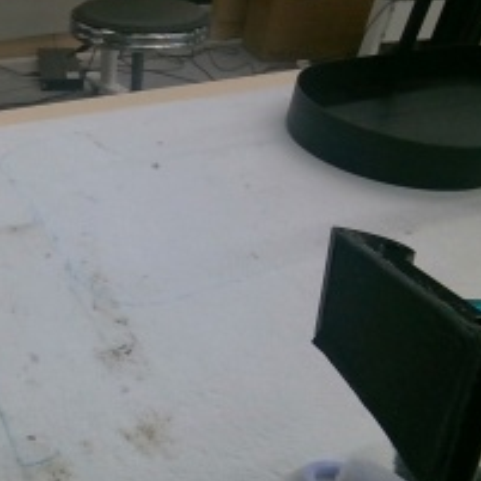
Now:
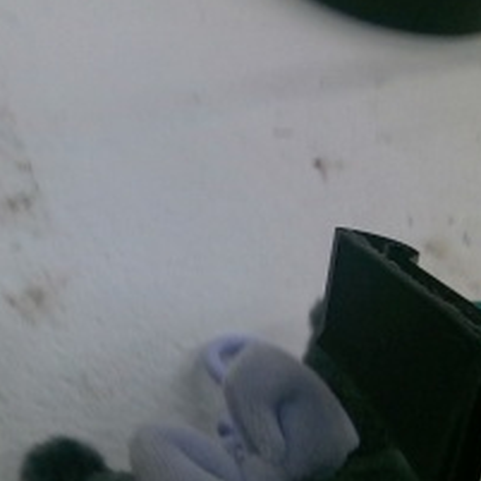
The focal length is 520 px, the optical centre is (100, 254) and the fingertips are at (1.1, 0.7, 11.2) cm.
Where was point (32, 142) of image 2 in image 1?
[124, 300]
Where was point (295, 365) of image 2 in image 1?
[390, 479]
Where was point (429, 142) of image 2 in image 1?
[465, 280]
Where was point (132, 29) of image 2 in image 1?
[191, 201]
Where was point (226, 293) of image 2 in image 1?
[309, 423]
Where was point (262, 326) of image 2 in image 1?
[347, 452]
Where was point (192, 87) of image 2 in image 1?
[248, 245]
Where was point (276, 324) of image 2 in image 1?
[359, 449]
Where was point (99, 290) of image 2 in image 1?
[200, 425]
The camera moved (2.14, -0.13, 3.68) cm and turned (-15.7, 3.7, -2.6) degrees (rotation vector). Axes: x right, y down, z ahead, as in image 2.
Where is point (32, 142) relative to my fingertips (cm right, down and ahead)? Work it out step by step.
Same point in image 1: (124, 300)
Lens distortion: small
Without the rotation = (124, 300) rotated by (15.7, -3.7, 2.6) degrees = (91, 157)
Disparity in x = 91 − 32 = 59 px
Pixels from centre = 91 − 100 = -9 px
Depth = (focal length × move right − pixels from centre × move ahead) ÷ disparity = (520 × 2.14 − (-9) × 3.68) ÷ 59 = (1112.8 − (-33.12)) ÷ 59 = 1145.92 ÷ 59 = 19.4 cm
Right of the camera = (x − centre x) × depth ÷ focal length = (32 − 100) × 19.4 ÷ 520 = -2.5 cm
Down from the camera = (y − centre y) × depth ÷ focal length = (142 − 254) × 19.4 ÷ 520 = -4.2 cm
Offset = (right, down, depth) − fingertips = (-2.5, -4.2, 19.4) − (1.1, 0.7, 11.2) = (-3.6, -4.9, 8.2) cm
If I closed now, would that point be between the fingertips? no
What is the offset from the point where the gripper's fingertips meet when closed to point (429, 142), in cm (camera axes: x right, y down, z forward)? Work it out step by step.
Same point in image 1: (465, 280)
Lens distortion: small, but the shift is too small to rely on once the turn is undone
Depth ≈ 21.8 cm
Right of the camera ≈ 14.0 cm
Down from the camera ≈ -4.7 cm
Offset = (right, down, depth) − fingertips = (14.0, -4.7, 21.8) − (1.1, 0.7, 11.2) = (12.9, -5.4, 10.6) cm
If I closed now, would that point be between the fingertips? no
